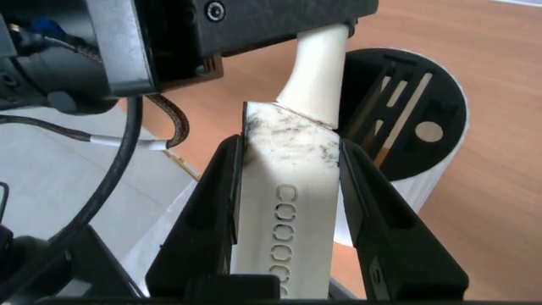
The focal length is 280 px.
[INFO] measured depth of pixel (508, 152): 15 in
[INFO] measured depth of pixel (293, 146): 5 in
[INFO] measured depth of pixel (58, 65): 5 in
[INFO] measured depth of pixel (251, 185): 5 in
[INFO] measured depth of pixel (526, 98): 16 in
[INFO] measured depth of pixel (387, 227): 3 in
